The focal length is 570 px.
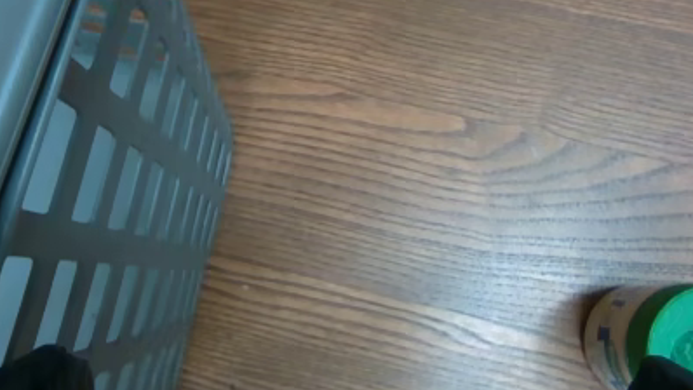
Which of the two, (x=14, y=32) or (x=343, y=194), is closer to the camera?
(x=14, y=32)

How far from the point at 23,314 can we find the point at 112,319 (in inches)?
2.41

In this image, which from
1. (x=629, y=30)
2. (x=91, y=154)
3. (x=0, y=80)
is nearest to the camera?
(x=0, y=80)

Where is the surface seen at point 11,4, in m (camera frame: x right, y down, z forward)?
(-0.051, -0.029, 0.086)

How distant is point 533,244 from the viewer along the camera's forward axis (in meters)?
0.350

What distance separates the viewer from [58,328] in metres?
0.151

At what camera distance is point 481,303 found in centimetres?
34.6

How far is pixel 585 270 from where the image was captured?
34.6 centimetres

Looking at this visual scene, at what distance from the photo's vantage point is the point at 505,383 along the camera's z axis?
338 mm

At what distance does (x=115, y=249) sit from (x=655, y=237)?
0.313 m

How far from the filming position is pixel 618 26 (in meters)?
0.371

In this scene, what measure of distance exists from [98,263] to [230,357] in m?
0.198

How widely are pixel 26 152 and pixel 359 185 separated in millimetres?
279

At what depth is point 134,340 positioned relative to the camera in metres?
0.220

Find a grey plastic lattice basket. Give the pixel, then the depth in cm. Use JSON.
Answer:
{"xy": [4, 127], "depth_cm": 8.4}

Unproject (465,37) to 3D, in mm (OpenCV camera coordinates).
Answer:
(80, -106, 375)

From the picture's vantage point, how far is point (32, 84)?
0.086m

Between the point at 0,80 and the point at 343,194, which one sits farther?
the point at 343,194
